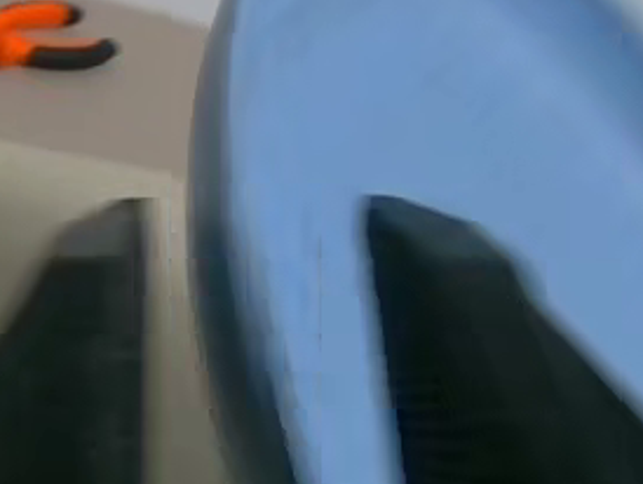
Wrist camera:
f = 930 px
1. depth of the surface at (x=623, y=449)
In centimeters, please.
approximately 7.2cm
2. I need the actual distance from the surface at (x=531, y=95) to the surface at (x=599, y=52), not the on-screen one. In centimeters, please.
approximately 2.8cm
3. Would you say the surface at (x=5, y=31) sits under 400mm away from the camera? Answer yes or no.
no
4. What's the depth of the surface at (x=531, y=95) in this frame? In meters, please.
approximately 0.221m
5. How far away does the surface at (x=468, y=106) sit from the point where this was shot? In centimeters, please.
approximately 19.9cm
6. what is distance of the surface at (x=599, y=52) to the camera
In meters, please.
approximately 0.236m
